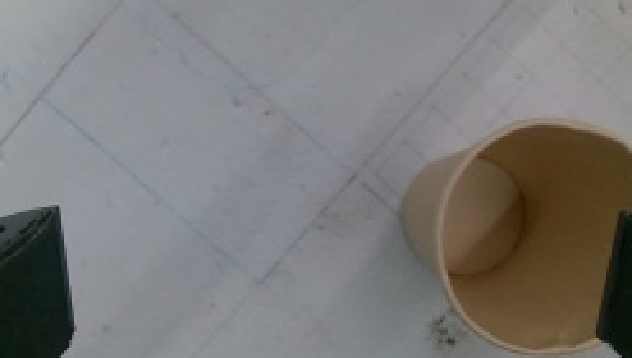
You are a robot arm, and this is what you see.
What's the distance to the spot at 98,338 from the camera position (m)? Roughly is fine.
0.24 m
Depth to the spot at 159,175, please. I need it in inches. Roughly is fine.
9 in
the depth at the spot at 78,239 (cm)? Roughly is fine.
24 cm
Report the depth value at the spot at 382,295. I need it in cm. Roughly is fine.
25 cm
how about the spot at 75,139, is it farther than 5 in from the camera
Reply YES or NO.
YES
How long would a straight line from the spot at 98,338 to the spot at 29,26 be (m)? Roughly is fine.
0.14 m
